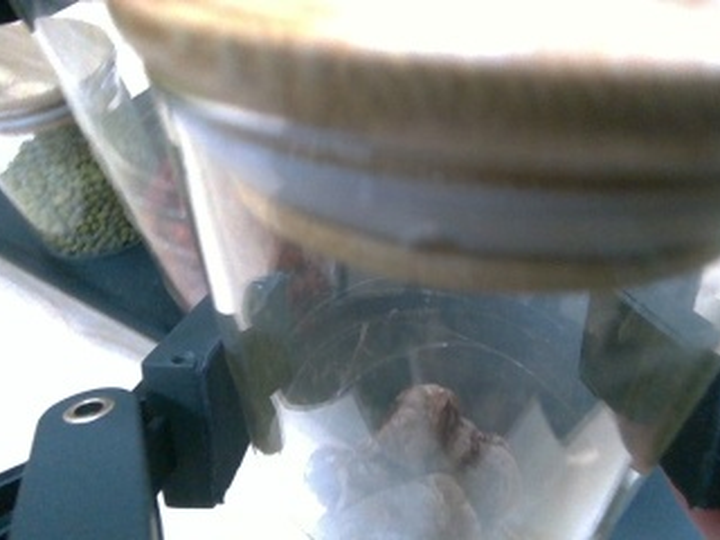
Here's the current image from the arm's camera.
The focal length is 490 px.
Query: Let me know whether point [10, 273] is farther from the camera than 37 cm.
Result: no
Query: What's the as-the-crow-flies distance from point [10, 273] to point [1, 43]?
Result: It's about 11.0 cm.
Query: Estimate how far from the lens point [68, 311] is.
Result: It's roughly 24.3 cm from the lens.
